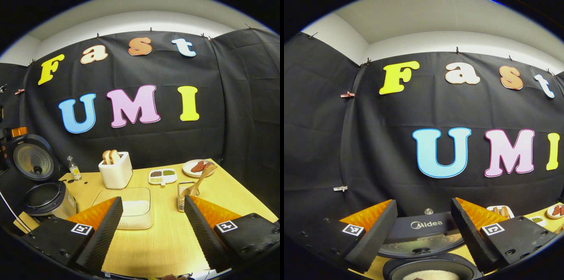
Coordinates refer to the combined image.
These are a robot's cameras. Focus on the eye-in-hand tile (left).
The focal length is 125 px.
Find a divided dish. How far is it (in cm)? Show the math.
Location: (163, 176)
Opposite edges: (148, 179), (176, 175)
Size in the image = sqrt((176 - 148)**2 + (179 - 175)**2) = 28 px
True size ~ 16.0 cm
Distance from the camera = focal length * true size / size in the image = 125 * 16.0 / 28 = 71.4 cm
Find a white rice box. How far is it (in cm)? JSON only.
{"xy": [135, 211], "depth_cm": 41.8}
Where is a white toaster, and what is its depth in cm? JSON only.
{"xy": [115, 173], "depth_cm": 58.7}
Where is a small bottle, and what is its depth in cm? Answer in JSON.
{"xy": [73, 168], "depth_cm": 69.6}
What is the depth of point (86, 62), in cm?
70.3
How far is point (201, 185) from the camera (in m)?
0.541
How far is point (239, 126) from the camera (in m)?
0.861
